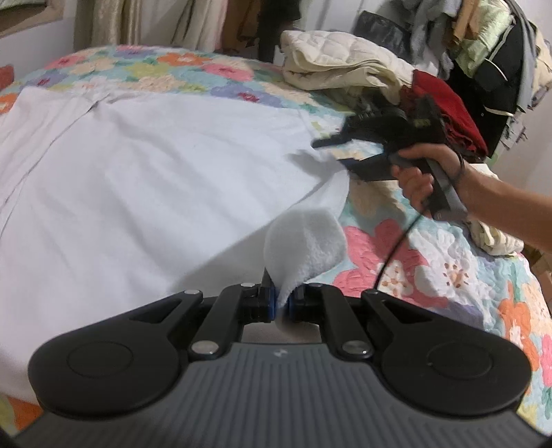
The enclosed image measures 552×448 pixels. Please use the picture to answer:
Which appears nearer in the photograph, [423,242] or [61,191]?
[61,191]

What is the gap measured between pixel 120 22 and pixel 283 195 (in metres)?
1.40

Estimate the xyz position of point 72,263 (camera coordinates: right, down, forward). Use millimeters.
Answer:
(-174, 43, 162)

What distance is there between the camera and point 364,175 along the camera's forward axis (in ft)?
1.23

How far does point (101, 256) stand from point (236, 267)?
0.394ft

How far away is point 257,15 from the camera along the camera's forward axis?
934mm

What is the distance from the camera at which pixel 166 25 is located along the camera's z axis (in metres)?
1.14

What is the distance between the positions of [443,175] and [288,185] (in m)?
0.20

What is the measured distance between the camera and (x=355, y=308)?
0.291ft

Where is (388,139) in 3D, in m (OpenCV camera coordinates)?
(0.152, -0.103, 0.323)

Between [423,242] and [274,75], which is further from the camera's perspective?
[274,75]

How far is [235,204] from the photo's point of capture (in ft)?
0.89

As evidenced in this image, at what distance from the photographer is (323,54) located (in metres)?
0.60

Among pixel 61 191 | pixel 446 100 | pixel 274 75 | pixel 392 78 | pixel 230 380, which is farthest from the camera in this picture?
pixel 274 75

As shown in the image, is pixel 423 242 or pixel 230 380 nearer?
pixel 230 380

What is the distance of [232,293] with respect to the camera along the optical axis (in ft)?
0.30

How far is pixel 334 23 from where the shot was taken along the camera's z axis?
1209mm

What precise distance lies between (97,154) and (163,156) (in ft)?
0.30

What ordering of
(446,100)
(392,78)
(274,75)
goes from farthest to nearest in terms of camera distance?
(274,75) > (392,78) > (446,100)

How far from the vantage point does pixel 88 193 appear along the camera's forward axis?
21.6 cm

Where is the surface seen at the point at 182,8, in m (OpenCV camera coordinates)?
(-0.569, -1.212, 1.081)

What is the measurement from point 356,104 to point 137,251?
26.31 inches

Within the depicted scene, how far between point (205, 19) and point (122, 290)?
3.883 feet
